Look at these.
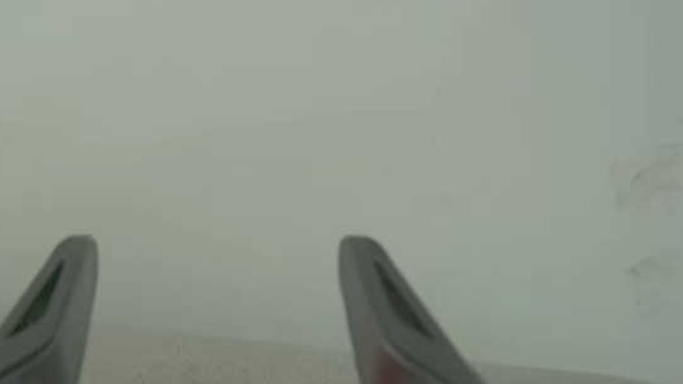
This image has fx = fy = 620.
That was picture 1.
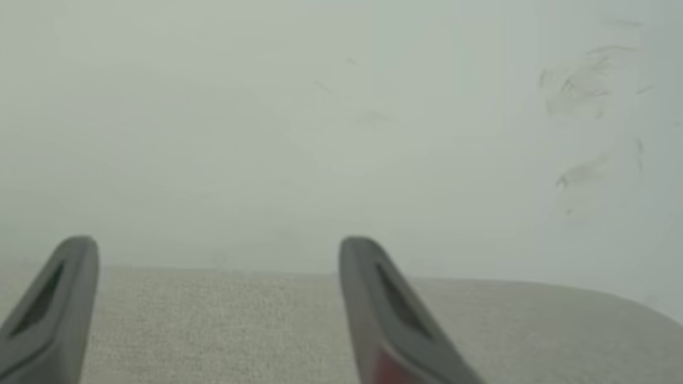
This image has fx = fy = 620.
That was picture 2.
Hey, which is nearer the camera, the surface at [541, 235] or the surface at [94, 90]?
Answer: The surface at [94, 90].
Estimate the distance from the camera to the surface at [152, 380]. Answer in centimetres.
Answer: 29.6 centimetres.
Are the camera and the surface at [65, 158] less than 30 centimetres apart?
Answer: No.
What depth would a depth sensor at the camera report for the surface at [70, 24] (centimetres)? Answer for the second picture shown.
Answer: 51.1 centimetres.
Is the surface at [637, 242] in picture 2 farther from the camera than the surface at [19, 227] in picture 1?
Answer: Yes.
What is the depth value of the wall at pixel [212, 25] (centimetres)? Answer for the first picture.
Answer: 55.7 centimetres.
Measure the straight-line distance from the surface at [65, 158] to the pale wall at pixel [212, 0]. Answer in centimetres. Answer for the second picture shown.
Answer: 20.7 centimetres.
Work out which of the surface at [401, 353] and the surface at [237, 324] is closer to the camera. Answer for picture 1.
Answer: The surface at [401, 353].
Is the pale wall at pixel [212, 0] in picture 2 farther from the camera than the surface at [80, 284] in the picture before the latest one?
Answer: Yes.
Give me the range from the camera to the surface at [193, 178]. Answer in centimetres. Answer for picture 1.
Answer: 59.7 centimetres.
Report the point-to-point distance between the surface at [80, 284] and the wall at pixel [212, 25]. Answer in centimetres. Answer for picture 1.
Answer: 50.2 centimetres.
